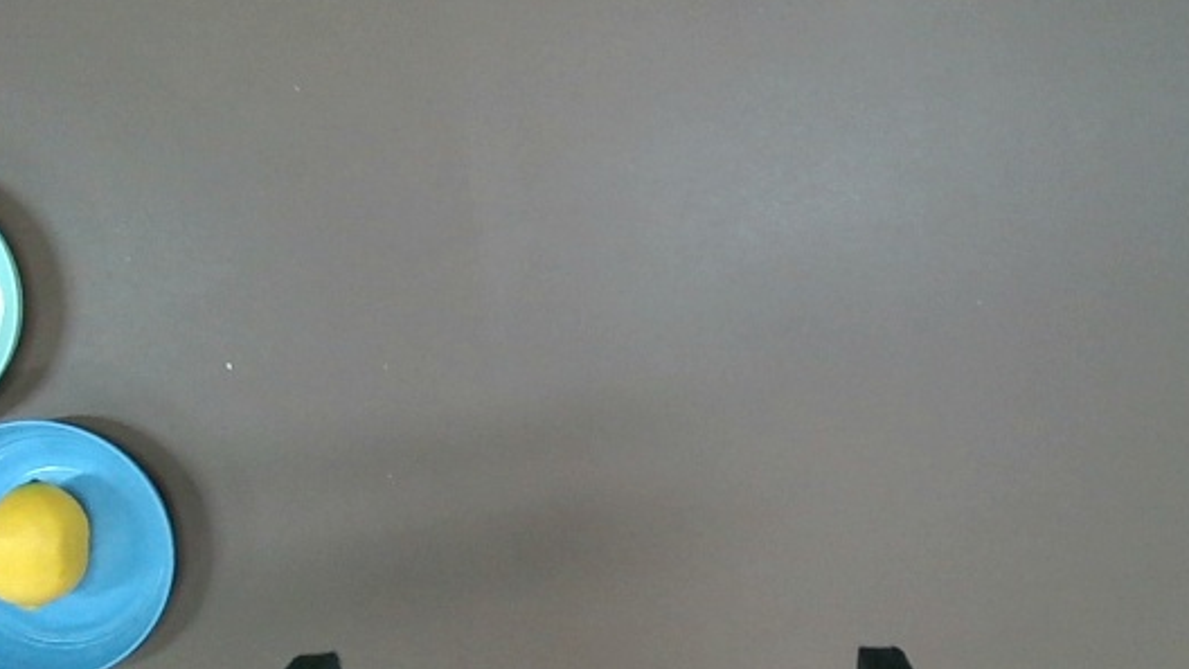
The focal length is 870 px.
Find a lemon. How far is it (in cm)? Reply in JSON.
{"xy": [34, 534], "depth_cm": 60.5}
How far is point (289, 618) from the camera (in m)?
0.670
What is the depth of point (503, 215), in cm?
64.0
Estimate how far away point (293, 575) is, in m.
0.667
